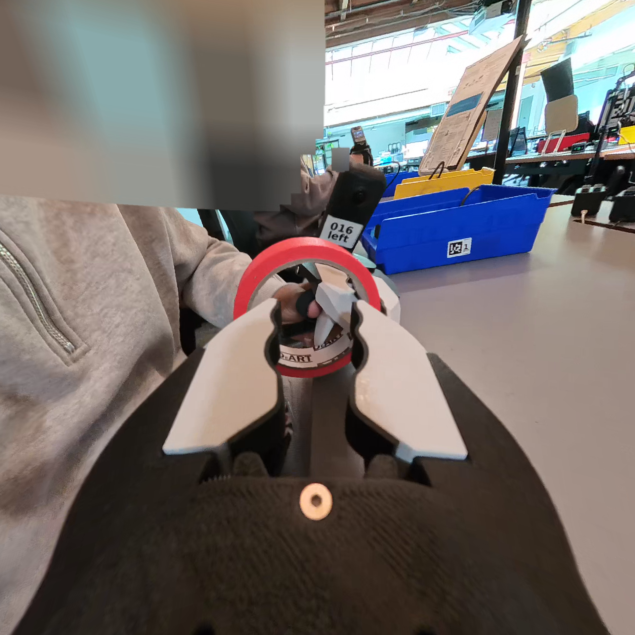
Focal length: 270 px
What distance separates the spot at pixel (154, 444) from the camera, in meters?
0.063 m
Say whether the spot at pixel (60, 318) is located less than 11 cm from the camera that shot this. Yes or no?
no
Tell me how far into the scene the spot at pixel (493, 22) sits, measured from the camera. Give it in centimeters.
441.5 cm
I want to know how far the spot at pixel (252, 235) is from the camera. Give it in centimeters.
112.5 cm
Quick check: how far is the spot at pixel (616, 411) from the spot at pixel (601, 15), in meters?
7.804 m
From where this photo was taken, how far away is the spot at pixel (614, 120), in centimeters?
176.9 cm
